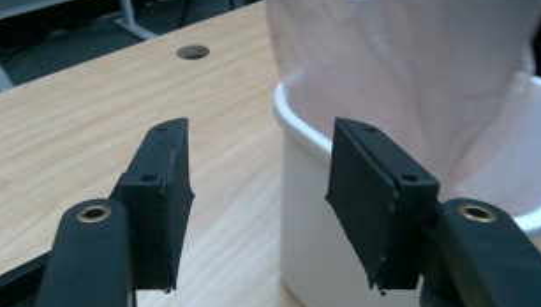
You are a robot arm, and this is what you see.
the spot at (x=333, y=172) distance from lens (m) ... 0.112
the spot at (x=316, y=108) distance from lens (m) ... 0.193
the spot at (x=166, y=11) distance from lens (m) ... 2.297
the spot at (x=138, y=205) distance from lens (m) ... 0.075
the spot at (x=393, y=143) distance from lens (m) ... 0.096
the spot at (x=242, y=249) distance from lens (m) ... 0.306
